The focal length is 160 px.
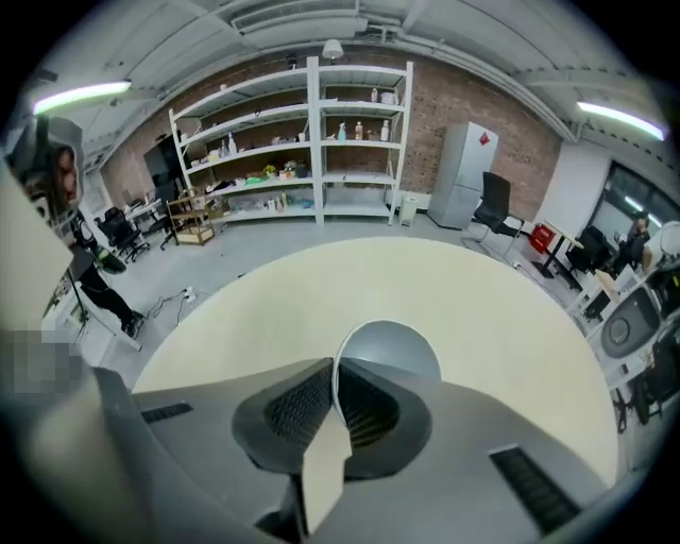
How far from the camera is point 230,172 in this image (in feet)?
6.661

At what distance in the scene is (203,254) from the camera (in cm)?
179.7

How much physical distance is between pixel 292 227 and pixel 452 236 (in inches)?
92.07

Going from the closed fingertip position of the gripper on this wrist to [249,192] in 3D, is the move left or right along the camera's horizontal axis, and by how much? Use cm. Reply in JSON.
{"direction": "left", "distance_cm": 143.9}

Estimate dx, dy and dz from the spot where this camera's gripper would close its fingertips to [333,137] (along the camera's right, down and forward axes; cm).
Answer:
(-3.0, -169.4, 138.0)

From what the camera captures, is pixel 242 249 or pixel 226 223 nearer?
pixel 242 249

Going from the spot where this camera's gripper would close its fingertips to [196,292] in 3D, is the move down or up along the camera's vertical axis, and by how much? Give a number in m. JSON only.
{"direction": "down", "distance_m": 0.076}

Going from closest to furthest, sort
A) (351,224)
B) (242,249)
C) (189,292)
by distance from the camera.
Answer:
(189,292) → (242,249) → (351,224)

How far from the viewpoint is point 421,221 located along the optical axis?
2317 millimetres

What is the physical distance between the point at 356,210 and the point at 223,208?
2.120 metres

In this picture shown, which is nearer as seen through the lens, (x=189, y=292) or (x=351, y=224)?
(x=189, y=292)

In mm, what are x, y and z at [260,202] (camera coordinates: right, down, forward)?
(-1230, -1269, 2325)

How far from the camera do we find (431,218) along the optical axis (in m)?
2.380

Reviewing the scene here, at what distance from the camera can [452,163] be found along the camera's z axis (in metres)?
1.638

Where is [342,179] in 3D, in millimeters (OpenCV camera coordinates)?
(78, -1248, 1783)

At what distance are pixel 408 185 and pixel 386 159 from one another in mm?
581

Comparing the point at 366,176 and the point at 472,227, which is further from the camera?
the point at 472,227

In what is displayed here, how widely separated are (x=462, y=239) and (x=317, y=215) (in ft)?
7.111

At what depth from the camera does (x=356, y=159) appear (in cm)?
202.5

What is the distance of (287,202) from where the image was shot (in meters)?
2.299

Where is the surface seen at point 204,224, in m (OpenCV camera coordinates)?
(-2.218, -0.936, 2.177)

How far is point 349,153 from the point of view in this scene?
1.967 m

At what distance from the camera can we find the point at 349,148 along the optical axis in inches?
75.33

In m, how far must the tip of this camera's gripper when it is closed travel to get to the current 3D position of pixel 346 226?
2.175

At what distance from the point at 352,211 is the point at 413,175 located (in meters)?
1.250

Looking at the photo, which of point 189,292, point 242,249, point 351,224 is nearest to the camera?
point 189,292

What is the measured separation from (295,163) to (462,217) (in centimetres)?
253.4
